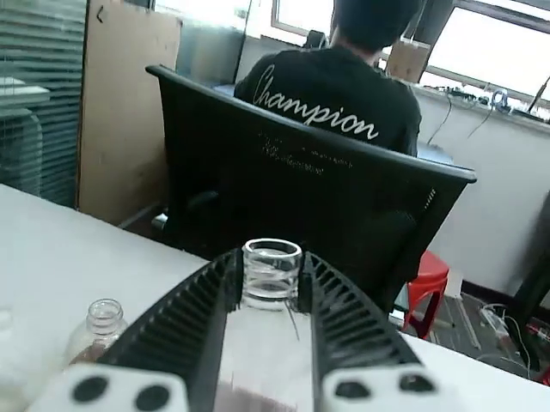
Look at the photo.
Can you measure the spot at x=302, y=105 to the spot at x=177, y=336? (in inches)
approx. 26.2 in
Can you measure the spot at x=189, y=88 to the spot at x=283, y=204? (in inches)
approx. 9.4 in
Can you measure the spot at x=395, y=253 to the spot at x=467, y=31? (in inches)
approx. 72.9 in
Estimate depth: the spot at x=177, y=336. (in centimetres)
approx. 9.2 cm
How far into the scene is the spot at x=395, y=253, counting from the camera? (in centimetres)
approx. 66.4 cm
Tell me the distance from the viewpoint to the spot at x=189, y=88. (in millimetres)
approx. 589 mm
